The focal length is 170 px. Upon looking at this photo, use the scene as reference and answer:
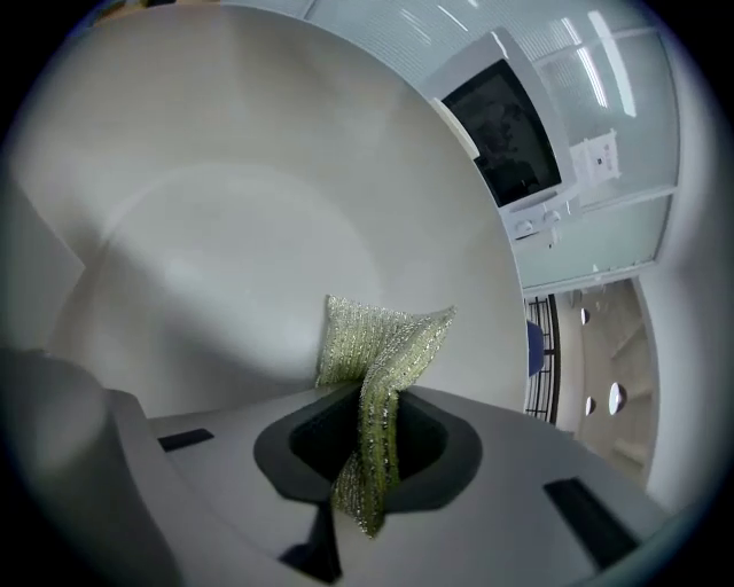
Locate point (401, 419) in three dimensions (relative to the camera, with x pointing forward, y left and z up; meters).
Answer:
(0.076, -0.014, -0.064)

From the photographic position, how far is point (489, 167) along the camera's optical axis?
26.7cm

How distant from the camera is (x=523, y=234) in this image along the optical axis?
1.185 feet

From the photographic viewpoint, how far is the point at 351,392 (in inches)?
3.40

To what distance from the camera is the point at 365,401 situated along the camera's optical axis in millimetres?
84

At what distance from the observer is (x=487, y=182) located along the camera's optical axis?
297 millimetres

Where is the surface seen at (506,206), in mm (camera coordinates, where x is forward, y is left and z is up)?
(326, -312, 203)

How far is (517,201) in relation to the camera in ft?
0.988

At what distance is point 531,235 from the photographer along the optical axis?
0.373 m

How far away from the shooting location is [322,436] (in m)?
0.065

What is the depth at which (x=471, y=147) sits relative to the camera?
136 mm
